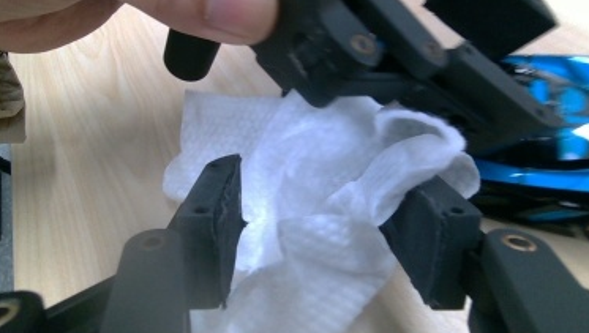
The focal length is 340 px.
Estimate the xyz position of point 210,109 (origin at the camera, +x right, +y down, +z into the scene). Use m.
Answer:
(-0.040, -0.027, 0.163)

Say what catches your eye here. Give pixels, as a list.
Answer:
- crumpled white wipe (296, 248)

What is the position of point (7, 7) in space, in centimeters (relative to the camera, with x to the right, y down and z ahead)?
(-7.9, -4.4, 9.0)

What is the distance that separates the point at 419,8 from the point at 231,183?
0.178 meters

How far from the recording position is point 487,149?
87 mm

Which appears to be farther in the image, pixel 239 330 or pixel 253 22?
pixel 239 330

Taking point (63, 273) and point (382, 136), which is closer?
point (382, 136)

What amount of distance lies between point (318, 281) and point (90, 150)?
0.161m

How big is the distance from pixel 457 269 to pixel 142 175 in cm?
15.2

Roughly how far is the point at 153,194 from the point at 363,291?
0.366 feet

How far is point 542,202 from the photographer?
0.113 meters

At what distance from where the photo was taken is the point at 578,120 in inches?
4.64

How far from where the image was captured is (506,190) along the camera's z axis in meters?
0.115

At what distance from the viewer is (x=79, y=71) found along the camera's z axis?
0.239 m

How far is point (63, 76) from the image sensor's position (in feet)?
0.787

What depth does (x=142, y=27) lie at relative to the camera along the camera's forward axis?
0.255m

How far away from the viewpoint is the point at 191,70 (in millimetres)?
164

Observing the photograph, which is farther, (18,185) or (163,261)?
(18,185)
